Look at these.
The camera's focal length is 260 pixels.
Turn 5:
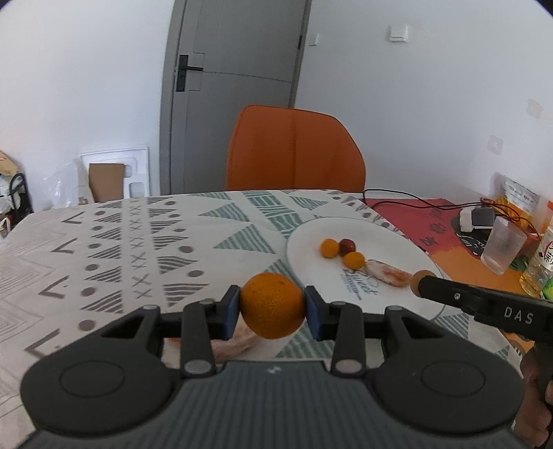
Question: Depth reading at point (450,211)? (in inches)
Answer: 24.8 inches

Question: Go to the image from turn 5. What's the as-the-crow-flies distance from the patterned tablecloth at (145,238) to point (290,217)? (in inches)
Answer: 8.9 inches

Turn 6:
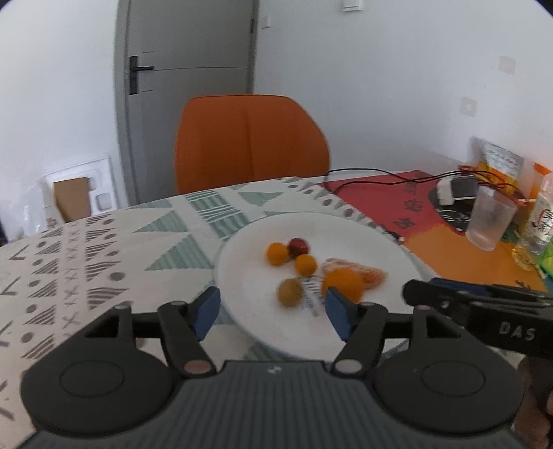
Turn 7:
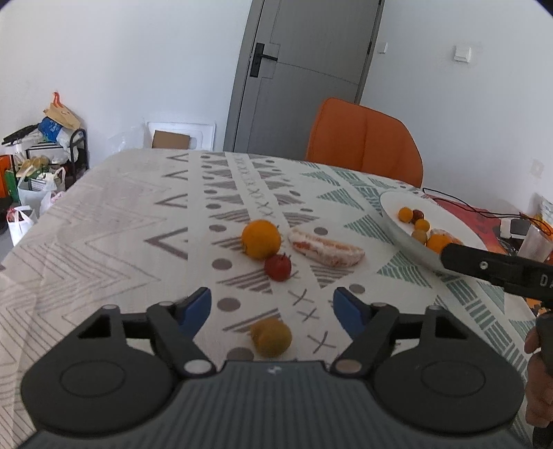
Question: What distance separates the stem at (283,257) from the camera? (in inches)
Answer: 8.9 inches

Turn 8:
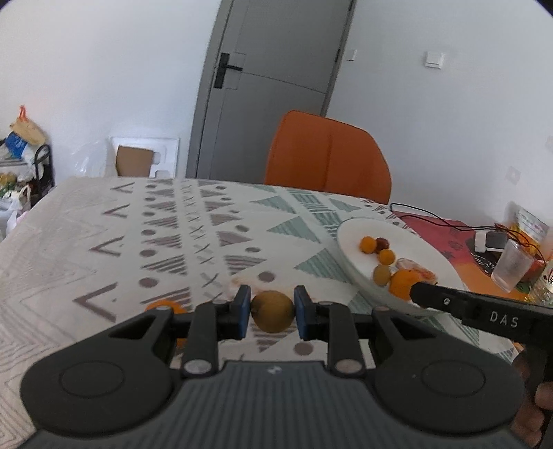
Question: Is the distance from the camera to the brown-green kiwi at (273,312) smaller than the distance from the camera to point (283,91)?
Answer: yes

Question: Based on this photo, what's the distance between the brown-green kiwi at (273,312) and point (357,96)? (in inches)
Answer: 61.7 inches

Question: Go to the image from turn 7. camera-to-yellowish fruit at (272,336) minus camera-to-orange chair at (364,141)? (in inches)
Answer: -25.9 inches

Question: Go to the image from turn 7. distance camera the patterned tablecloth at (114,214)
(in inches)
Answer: 9.8 inches

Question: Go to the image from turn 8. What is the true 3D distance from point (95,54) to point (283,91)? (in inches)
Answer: 49.3 inches

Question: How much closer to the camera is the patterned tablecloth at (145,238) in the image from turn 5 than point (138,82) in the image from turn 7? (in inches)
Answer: 36.5 inches

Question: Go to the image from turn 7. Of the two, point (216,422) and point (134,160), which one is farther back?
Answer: point (134,160)

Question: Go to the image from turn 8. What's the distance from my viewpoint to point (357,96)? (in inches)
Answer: 52.9 inches

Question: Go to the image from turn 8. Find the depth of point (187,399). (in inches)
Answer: 1.8 inches

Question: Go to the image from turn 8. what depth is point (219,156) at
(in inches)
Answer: 62.7 inches

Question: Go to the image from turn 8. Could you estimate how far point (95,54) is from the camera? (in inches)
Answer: 38.1 inches

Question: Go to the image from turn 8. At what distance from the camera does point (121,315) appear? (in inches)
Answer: 7.1 inches

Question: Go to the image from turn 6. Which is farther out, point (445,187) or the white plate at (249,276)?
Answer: point (445,187)

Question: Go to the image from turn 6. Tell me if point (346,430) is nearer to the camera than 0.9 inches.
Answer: no

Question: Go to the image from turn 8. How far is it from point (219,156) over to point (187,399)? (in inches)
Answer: 65.6 inches

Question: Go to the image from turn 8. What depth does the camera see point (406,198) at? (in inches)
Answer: 41.7 inches

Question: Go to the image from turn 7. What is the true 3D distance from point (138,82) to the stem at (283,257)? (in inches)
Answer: 64.1 inches

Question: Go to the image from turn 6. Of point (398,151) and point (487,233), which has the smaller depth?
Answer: point (487,233)

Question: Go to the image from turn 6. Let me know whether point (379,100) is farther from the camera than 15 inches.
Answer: yes

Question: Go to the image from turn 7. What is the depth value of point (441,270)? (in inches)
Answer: 10.7 inches

